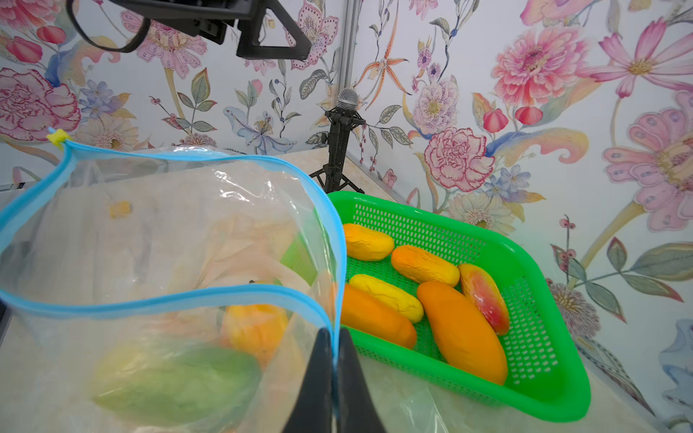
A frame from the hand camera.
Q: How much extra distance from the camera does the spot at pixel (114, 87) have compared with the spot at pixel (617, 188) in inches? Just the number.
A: 8.3
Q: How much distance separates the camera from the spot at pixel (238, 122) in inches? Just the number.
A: 28.0
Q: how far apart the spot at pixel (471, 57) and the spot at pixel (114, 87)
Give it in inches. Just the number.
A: 29.9
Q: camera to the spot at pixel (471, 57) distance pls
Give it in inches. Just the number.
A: 17.8
